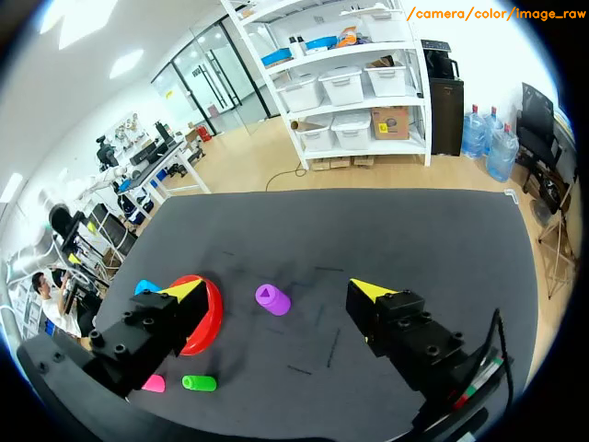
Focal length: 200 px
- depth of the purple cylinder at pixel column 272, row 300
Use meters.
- About 0.24 meters.
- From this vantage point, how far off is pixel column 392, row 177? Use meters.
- About 1.29 meters.
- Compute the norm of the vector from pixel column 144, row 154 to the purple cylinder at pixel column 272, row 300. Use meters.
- About 2.29 meters.
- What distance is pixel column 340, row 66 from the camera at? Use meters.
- About 1.21 meters.
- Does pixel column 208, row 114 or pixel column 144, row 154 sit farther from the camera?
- Pixel column 208, row 114.
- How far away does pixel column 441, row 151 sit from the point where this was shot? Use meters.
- About 1.16 meters.
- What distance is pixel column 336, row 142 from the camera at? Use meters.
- About 1.52 meters.
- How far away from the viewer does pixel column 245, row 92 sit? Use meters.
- About 3.41 meters.
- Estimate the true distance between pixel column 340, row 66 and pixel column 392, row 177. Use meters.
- About 1.00 meters.
